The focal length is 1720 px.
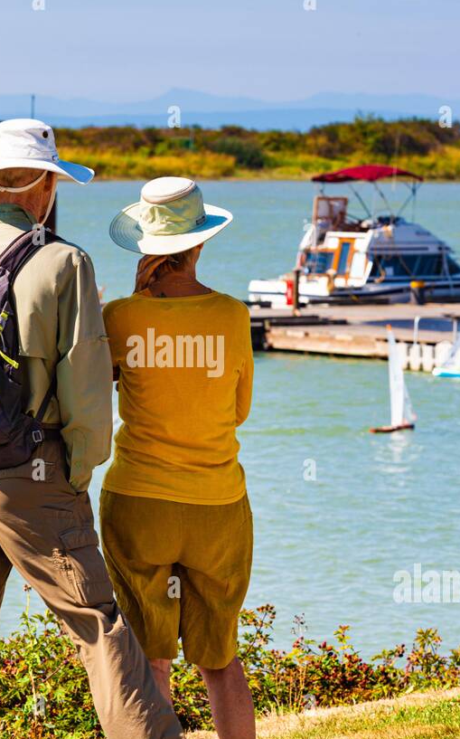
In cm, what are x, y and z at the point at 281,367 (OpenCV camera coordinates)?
(126, -4, 4222)

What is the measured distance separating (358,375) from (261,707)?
3341 centimetres

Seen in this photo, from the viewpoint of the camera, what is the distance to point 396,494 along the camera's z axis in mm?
27101

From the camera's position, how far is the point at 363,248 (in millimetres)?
51462

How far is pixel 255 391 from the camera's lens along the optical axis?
40.4 m

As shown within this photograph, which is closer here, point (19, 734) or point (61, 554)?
point (61, 554)

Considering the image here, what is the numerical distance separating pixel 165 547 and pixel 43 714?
2994 mm

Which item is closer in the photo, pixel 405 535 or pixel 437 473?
pixel 405 535

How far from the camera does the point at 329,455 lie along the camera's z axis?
103 ft

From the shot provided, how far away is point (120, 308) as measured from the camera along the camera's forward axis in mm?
5097

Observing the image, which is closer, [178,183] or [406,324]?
[178,183]

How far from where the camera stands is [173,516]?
16.7ft

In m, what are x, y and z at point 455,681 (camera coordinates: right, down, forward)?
(1.19, 1.64, 9.07)

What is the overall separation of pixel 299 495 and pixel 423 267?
88.2ft

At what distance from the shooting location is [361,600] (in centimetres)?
1792

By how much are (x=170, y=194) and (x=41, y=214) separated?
0.41 meters

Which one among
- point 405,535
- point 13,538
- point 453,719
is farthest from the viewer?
point 405,535

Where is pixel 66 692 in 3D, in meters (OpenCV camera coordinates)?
(-0.75, 1.49, 7.90)

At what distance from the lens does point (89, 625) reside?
4.91 meters

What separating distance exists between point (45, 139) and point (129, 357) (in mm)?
695

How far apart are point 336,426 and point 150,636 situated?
97.9 ft

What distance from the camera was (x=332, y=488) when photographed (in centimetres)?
2752

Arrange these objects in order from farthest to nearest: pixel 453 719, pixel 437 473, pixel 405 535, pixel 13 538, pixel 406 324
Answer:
pixel 406 324, pixel 437 473, pixel 405 535, pixel 453 719, pixel 13 538
